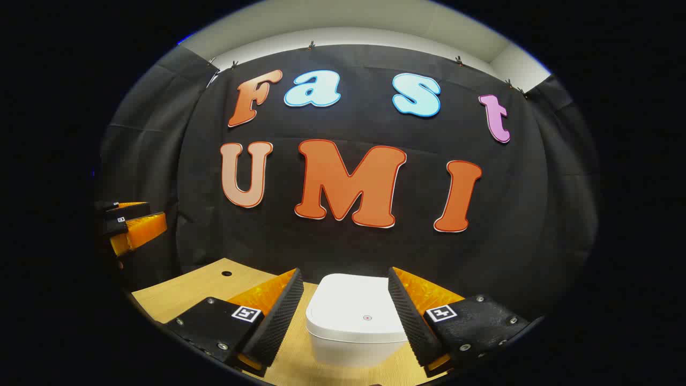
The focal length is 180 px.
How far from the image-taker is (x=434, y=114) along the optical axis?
1.530ft

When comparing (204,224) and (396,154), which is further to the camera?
(204,224)

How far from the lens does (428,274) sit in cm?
60.0

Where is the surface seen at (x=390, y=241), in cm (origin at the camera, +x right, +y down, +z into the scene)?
(16.9, 17.8, 59.0)

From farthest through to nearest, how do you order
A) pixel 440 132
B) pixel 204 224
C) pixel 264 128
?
pixel 204 224 → pixel 264 128 → pixel 440 132

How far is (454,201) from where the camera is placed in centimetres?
52.0

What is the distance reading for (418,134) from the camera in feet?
1.62

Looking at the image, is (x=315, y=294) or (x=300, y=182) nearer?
(x=315, y=294)

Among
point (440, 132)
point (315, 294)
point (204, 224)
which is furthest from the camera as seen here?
point (204, 224)

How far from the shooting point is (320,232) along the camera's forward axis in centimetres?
62.3

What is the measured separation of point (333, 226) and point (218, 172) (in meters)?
0.61

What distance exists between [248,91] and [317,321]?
3.078 feet

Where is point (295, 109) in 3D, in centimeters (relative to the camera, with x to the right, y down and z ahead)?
(-18.0, -37.0, 53.4)

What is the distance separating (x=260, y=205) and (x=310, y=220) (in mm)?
227

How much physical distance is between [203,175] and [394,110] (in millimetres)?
915

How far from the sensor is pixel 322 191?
0.58m

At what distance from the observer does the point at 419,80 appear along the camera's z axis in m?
0.44

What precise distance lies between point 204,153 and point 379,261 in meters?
0.99

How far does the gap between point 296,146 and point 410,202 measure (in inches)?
17.92

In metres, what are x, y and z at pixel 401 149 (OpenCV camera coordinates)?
(0.188, -0.180, 0.513)

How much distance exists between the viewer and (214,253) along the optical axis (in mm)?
715

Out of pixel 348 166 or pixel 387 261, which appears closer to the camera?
pixel 348 166

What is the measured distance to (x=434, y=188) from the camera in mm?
524
